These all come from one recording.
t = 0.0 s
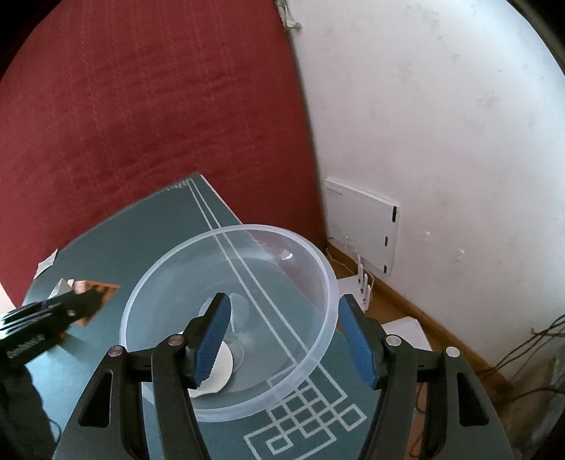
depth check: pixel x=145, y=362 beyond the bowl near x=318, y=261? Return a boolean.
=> False
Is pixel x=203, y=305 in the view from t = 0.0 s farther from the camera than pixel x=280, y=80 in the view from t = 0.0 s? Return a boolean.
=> False
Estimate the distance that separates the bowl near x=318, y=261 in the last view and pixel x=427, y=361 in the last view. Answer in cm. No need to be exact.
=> About 15 cm.
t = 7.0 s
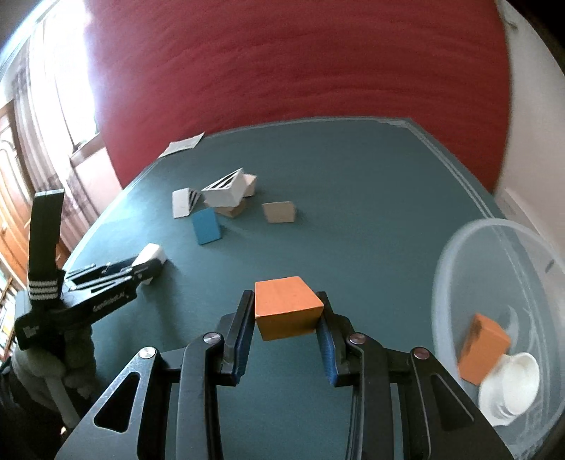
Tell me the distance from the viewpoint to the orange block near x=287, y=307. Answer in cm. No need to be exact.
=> About 10 cm.
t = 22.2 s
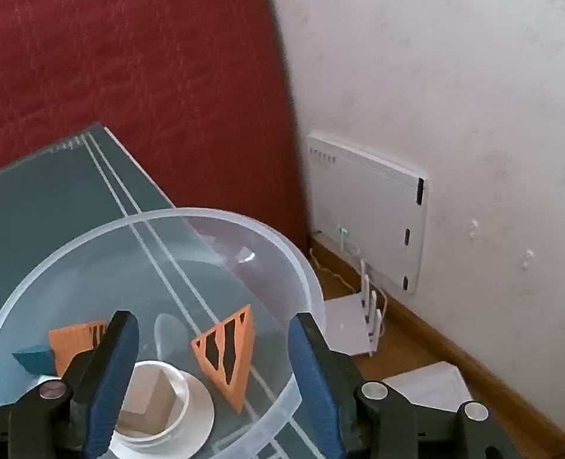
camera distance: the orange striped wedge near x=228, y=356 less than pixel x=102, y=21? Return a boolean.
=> True
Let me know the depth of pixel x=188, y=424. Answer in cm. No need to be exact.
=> About 16 cm.
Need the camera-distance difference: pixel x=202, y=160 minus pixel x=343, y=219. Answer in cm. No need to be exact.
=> About -15 cm.
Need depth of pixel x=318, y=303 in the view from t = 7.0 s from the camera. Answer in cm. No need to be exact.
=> About 10 cm.
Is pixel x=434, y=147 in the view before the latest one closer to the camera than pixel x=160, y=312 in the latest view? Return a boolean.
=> False
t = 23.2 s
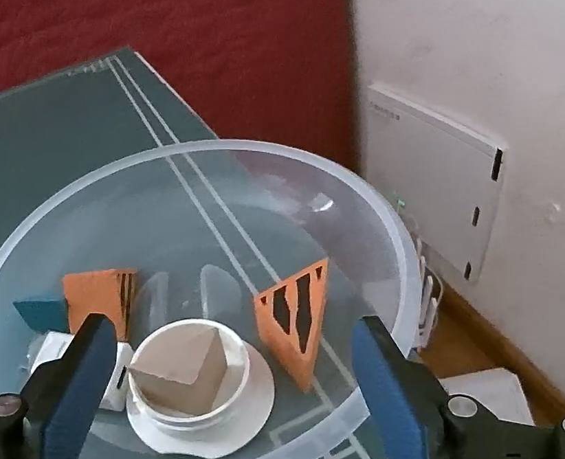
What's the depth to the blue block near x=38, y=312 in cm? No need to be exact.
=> About 20 cm.
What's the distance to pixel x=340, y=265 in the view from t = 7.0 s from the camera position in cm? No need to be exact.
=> About 20 cm.
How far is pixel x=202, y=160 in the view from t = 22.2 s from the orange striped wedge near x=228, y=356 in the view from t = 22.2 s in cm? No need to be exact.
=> About 76 cm.
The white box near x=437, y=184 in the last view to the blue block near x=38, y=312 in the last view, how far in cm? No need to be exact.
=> About 85 cm.
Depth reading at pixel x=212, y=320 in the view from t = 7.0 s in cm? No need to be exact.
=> About 18 cm.
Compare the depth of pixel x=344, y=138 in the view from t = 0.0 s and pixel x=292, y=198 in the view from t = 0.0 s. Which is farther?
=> Pixel x=292, y=198 in the view from t = 0.0 s.
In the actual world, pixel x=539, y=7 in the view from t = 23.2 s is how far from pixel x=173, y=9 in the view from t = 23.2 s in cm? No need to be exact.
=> About 64 cm.
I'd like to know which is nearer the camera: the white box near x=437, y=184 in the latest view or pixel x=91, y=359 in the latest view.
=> Pixel x=91, y=359 in the latest view.
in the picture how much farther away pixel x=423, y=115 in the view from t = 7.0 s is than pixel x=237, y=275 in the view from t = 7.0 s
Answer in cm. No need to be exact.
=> About 27 cm.
